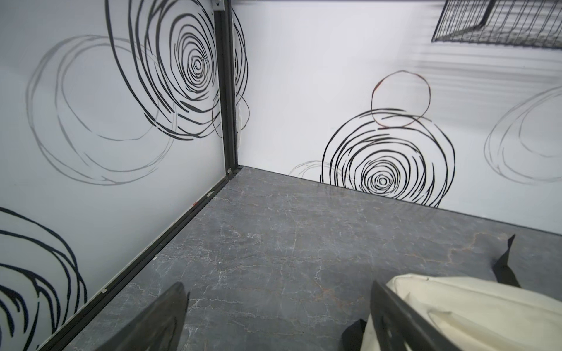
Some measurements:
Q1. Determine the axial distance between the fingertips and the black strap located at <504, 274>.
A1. Looks like 14.8 cm.

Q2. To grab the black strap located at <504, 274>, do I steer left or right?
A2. My answer: right.

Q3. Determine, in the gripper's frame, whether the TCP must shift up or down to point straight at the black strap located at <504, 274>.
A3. It's down.

